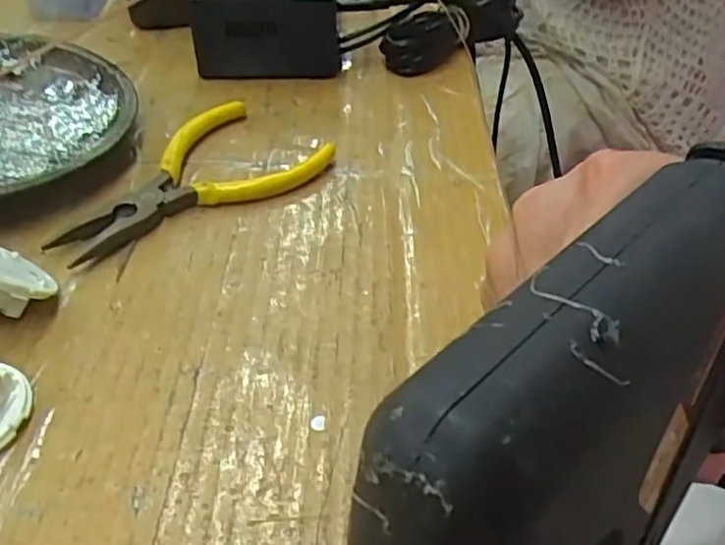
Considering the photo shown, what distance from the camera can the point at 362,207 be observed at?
29.4 centimetres

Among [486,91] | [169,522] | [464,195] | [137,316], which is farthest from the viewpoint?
[486,91]

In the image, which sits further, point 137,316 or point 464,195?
point 464,195

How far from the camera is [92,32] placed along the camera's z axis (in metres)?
0.397

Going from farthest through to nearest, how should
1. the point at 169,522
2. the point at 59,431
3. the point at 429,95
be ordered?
the point at 429,95 → the point at 59,431 → the point at 169,522

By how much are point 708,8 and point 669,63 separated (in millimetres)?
66

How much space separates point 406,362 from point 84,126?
199mm

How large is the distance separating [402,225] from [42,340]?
14.2cm

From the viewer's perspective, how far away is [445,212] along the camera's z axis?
0.294 meters

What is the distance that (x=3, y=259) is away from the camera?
243mm

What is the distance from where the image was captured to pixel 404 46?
0.376 m

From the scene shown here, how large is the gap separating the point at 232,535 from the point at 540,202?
123 mm

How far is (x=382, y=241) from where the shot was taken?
27.8 cm

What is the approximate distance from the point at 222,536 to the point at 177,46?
0.985ft

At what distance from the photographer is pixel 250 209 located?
0.289m

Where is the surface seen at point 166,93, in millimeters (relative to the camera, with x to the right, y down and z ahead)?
(-101, -92, 356)

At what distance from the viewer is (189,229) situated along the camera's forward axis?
10.95 inches

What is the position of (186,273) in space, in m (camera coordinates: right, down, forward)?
(-0.067, 0.001, 0.261)

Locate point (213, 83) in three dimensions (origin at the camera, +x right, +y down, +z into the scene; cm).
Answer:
(-8.0, -10.2, 37.0)

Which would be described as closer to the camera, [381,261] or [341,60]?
[381,261]

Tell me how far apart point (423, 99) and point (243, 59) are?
0.099 meters

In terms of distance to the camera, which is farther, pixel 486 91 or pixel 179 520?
pixel 486 91

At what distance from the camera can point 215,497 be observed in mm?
193
